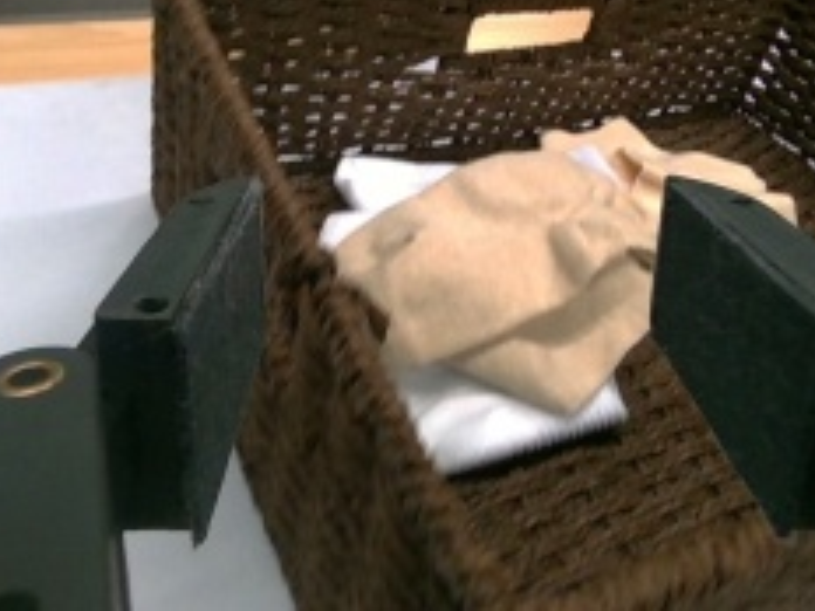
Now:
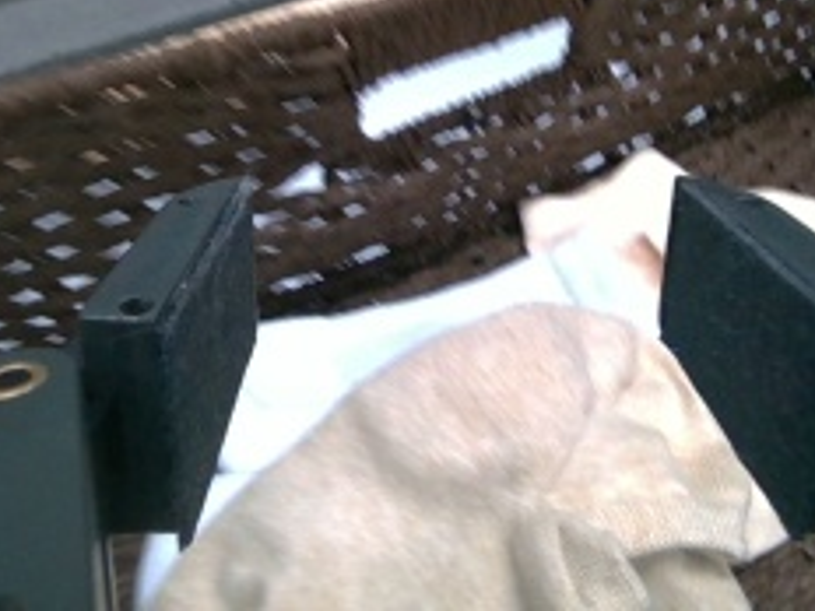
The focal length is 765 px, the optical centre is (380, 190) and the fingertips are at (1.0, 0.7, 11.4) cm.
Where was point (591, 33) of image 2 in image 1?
[604, 22]
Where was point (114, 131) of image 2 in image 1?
out of view
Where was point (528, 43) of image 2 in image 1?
[568, 17]
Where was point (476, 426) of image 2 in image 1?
[529, 187]
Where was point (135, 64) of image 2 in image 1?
out of view
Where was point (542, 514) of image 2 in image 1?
[567, 222]
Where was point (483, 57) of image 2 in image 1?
[541, 19]
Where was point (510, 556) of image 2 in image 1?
[549, 239]
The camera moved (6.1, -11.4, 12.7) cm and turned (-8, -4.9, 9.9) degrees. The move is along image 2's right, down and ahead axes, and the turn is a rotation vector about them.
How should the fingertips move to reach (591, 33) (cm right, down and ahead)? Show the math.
In image 1: (604, 22)
Lens distortion: small
Corrected for the turn = (604, 22) rotated by (8, 4.9, -9.9) degrees = (644, -146)
Disparity in y = -146 - 33 = -179 px
Pixels from centre = -146 - 190 = -336 px
Depth = (focal length * move down - pixels from centre * move ahead) / disparity = (765 * (-11.4) - (-336) * 12.7) / (-179) = (-8721 - (-4267.2)) / (-179) = -4453.8 / (-179) = 24.9 cm
Right of the camera = (x - centre x) * depth / focal length = (591 - 380) * 24.9 / 765 = 6.9 cm
Down from the camera = (y - centre y) * depth / focal length = (33 - 190) * 24.9 / 765 = -5.1 cm
From the fingertips = (right, down, depth) - fingertips = (6.9, -5.1, 24.9) - (1.0, 0.7, 11.4) = (5.9, -5.8, 13.5) cm
Is that point where the fingertips would close? no
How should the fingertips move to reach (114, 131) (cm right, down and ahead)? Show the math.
In image 1: out of view, so can't triangulate
Depth ≈ 18.8 cm
Right of the camera = (x - centre x) * depth / focal length = (114 - 380) * 18.8 / 765 = -6.5 cm
Down from the camera = (y - centre y) * depth / focal length = (131 - 190) * 18.8 / 765 = -1.4 cm
From the fingertips = (right, down, depth) - fingertips = (-6.5, -1.4, 18.8) - (1.0, 0.7, 11.4) = (-7.5, -2.1, 7.4) cm
Is that point where the fingertips would close? no
